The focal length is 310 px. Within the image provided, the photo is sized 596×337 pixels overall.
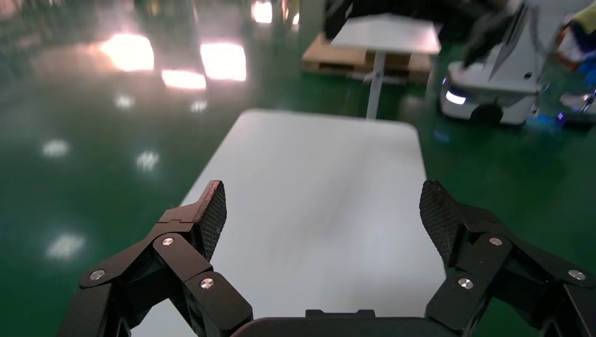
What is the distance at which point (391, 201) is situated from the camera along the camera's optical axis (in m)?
0.732

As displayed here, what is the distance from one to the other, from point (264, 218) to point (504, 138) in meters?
1.659

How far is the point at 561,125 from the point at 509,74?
58.5 cm

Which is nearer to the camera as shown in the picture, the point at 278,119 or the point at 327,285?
the point at 327,285

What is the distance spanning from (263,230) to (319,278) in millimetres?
155

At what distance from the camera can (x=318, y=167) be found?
81.0 centimetres

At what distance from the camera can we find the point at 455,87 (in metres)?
1.713

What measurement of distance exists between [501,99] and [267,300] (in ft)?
5.678

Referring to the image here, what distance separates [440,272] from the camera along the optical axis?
1.952 ft

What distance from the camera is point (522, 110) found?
165.7cm

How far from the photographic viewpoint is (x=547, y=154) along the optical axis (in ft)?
5.352

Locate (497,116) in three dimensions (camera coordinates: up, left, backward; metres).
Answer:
(0.294, -1.123, -1.721)

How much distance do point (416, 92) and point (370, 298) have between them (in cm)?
185.0

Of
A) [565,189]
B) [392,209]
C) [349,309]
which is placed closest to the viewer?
[349,309]

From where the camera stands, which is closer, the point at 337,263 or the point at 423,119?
the point at 337,263

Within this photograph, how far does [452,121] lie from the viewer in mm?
1834

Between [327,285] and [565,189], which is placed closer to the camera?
[327,285]

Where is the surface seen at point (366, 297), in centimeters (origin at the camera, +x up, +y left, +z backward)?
(-23.0, -12.2, -54.3)

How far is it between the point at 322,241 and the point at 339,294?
0.117 m

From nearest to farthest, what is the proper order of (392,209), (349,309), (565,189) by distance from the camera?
1. (349,309)
2. (392,209)
3. (565,189)

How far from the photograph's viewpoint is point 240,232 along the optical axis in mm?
631

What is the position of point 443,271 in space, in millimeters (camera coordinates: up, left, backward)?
(-203, -286, -598)

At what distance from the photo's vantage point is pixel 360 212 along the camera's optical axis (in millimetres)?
702
